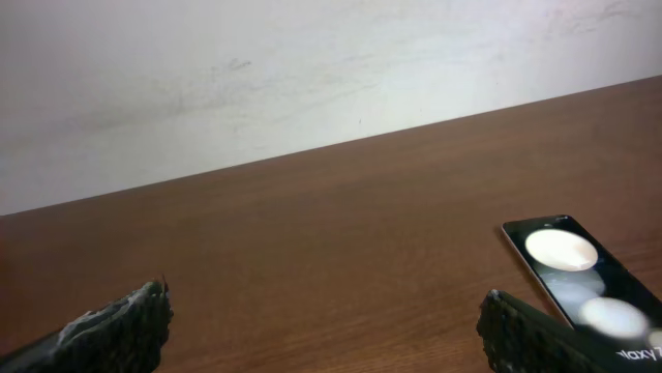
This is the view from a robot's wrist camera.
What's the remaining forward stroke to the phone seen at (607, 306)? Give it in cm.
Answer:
Still 12.0 centimetres.
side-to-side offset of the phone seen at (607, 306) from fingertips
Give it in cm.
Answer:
Looks like 21.3 centimetres to the right.
